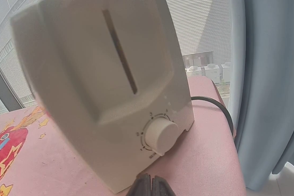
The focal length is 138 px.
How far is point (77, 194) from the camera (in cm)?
12.5
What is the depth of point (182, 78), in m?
0.130
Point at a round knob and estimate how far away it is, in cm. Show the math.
Pixel: (160, 136)
Opposite edges: (150, 147), (171, 121)
Size in the image = sqrt((171 - 150)^2 + (147 - 121)^2) = 33 px
Real size ≈ 2.7 cm
Distance from the camera = focal length * real size / size in the image = 138 * 2.7 / 33 = 11.3 cm
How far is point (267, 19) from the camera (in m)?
0.234
